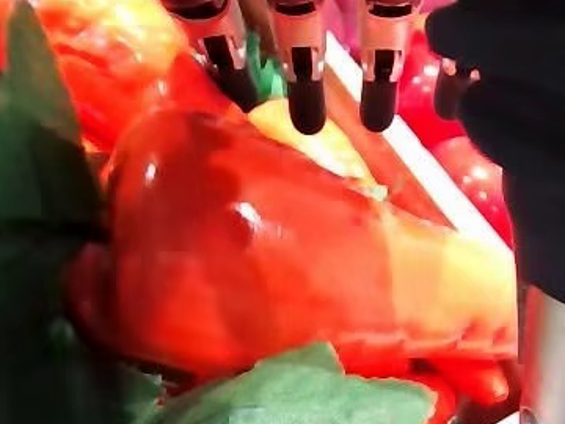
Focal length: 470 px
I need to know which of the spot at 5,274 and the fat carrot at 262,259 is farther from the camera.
the fat carrot at 262,259
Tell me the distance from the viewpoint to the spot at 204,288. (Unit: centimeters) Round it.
8 centimeters
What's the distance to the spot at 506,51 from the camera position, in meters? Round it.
0.05 meters
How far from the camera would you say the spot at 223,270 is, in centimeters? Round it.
8 centimeters
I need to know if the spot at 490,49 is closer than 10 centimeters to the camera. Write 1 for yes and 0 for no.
1
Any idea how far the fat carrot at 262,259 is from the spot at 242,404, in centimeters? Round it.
3 centimeters
